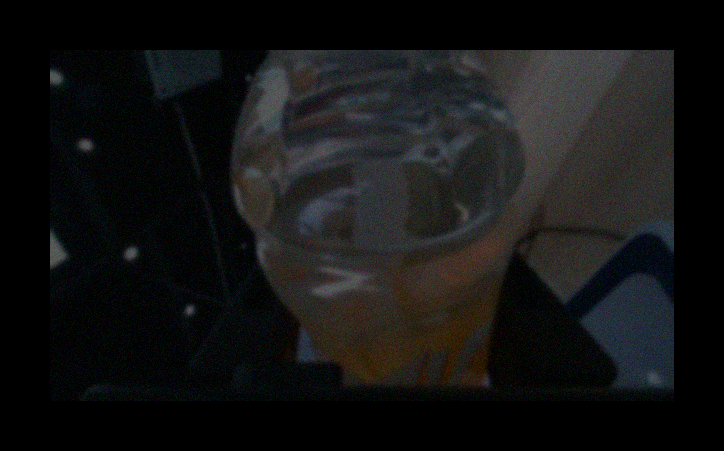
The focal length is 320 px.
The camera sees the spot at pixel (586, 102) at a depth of 378 millimetres.
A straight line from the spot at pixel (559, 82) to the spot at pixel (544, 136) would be 67 millimetres long.
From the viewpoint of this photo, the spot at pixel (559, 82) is 375 millimetres away.
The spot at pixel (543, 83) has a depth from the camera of 381 millimetres.
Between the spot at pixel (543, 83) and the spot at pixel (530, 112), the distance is 36 millimetres.
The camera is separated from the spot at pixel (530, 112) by 404 millimetres.
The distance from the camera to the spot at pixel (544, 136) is 415 millimetres.
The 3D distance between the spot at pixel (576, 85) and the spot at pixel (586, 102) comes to 25 millimetres.
